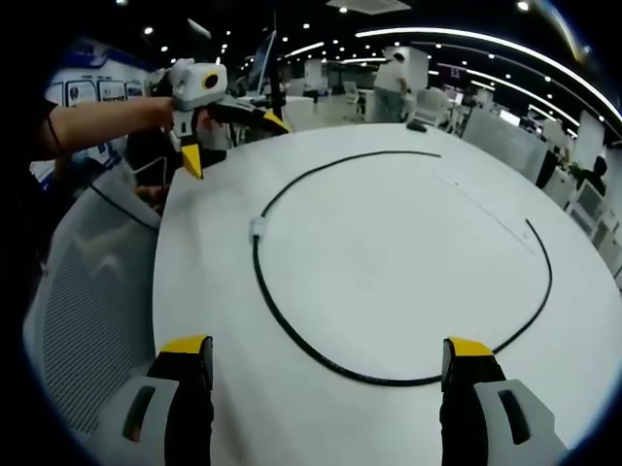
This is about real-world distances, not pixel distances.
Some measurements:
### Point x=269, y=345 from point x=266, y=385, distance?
It's about 0.039m.

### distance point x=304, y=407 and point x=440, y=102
Roughly 3.389m in a straight line.

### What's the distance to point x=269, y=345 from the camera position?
That's 0.164m.

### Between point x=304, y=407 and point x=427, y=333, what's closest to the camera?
The closer one is point x=304, y=407.

